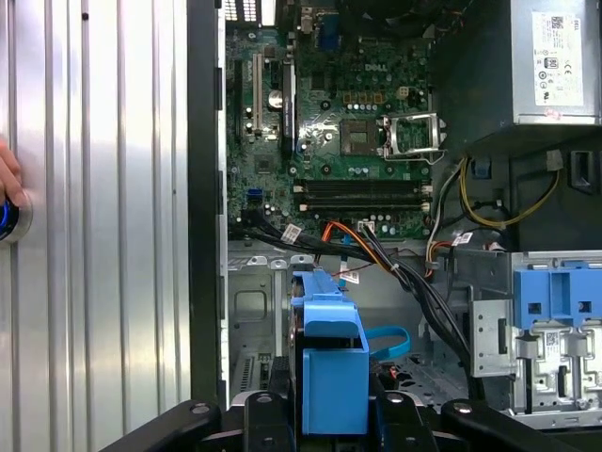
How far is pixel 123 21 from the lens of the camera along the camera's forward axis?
0.435 metres

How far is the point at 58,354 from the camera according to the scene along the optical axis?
422 millimetres

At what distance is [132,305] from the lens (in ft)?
1.411

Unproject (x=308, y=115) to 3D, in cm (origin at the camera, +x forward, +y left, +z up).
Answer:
(43.2, -1.1, 13.3)

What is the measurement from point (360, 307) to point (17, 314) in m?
0.395

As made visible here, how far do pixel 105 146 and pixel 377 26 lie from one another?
0.328 m

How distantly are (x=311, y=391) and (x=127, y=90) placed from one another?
436mm

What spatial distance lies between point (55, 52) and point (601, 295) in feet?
1.964

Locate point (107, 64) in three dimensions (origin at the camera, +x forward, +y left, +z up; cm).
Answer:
(43.3, 22.4, 19.4)

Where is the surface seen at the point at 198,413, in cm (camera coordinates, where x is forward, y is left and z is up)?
(10.6, 2.8, -5.2)

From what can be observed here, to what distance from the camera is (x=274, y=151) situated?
1.406 ft

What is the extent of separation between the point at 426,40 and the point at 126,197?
40.0 centimetres

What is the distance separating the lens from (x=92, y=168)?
1.410ft

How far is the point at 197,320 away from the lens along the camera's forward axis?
0.864 feet

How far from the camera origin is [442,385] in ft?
1.227

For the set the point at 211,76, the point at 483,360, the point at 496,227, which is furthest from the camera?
the point at 496,227

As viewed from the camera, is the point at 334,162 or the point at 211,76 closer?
the point at 211,76

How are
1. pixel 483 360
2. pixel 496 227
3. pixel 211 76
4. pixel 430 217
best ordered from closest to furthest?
1. pixel 211 76
2. pixel 483 360
3. pixel 496 227
4. pixel 430 217

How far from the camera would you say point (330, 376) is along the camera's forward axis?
11.4 cm

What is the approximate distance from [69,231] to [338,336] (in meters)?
0.415

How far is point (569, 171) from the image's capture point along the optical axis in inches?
12.26

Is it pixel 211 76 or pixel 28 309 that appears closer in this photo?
pixel 211 76
